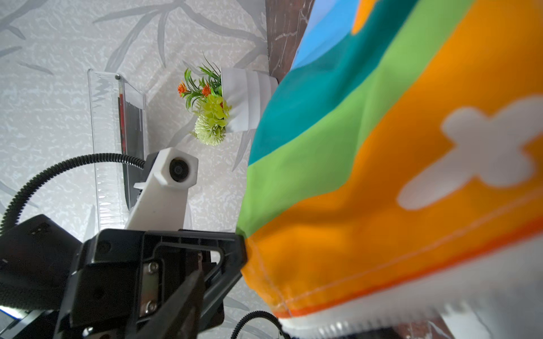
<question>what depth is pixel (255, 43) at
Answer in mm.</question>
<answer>~542 mm</answer>
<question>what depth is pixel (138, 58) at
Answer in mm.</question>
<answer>~496 mm</answer>
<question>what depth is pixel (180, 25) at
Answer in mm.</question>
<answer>~508 mm</answer>
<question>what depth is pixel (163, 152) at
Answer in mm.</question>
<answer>~175 mm</answer>
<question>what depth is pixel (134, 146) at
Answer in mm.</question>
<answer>~439 mm</answer>
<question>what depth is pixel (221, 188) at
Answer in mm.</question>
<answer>~549 mm</answer>
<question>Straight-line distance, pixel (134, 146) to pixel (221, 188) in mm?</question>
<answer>~230 mm</answer>
